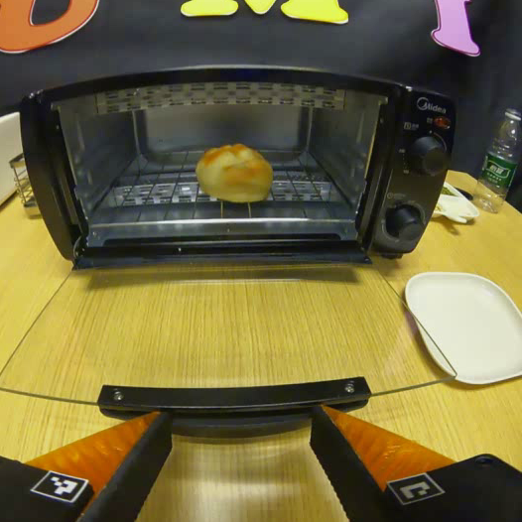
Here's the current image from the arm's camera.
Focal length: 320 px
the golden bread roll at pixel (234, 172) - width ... 0.065 m.
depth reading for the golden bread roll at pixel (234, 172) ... 0.246 m.
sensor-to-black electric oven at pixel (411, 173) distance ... 0.206 m.
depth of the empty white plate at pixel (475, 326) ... 0.223 m.
